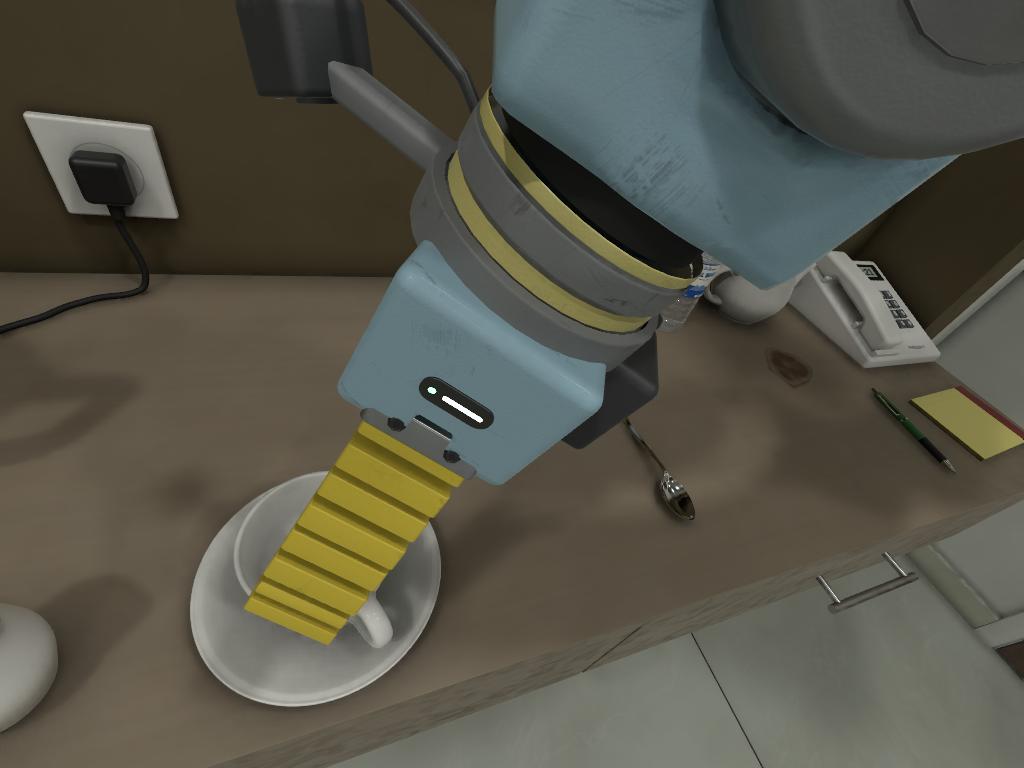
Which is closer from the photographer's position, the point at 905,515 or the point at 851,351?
the point at 905,515

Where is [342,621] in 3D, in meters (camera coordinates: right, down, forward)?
(-0.054, 0.076, 0.144)

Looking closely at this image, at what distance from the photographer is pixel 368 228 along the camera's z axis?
520 mm

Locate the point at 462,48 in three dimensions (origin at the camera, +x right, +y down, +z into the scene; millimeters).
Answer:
(-47, -315, 424)

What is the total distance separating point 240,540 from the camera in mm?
251

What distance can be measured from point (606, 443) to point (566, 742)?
2.613 ft

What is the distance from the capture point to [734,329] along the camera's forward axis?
67.9cm

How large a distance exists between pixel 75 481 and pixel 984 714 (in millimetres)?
1877

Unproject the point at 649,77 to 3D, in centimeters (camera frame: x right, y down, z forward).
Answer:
(1.9, -4.3, 6.3)

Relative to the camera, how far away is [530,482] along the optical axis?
0.403 metres

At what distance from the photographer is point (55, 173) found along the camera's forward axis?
38.8cm

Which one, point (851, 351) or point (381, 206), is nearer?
point (381, 206)

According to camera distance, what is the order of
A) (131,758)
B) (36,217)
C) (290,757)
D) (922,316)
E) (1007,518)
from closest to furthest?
(131,758) → (290,757) → (36,217) → (922,316) → (1007,518)

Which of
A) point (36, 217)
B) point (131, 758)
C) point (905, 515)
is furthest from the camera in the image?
point (905, 515)

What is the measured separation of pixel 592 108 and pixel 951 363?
1.788m

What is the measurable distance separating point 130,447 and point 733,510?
1.697ft

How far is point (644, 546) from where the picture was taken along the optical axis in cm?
38.4

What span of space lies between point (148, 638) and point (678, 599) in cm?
35.9

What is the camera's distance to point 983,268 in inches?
27.30

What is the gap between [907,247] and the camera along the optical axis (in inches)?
30.72

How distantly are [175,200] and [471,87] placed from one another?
1.556ft

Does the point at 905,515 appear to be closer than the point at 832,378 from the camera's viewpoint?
Yes

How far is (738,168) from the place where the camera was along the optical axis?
0.072 m
